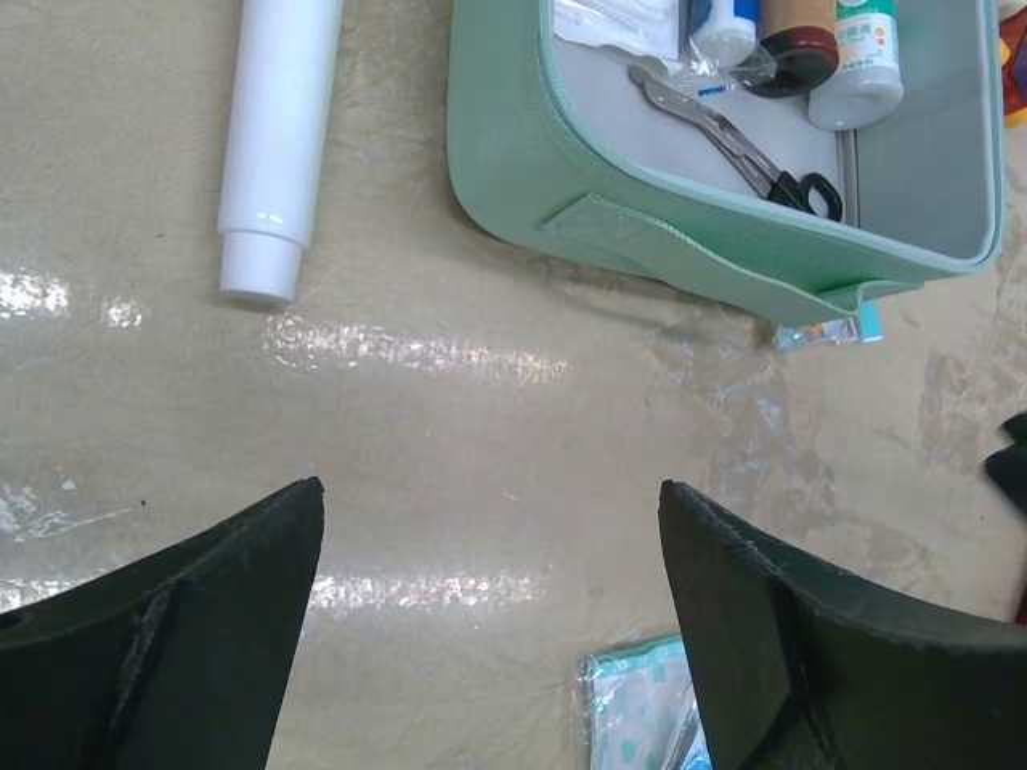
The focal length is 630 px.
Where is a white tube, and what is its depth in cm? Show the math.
Location: (291, 36)
Endpoints: (227, 141), (321, 153)
Size in the image = sqrt((321 - 227)**2 + (153 - 141)**2) = 95 px
Real size ~ 3.1 cm
Depth = focal length * real size / size in the image = 630 * 3.1 / 95 = 20.6 cm
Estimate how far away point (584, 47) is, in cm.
28.9
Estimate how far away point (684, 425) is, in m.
0.325
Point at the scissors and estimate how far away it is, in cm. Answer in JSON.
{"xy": [775, 185], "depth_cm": 32.9}
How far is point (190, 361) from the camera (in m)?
0.225
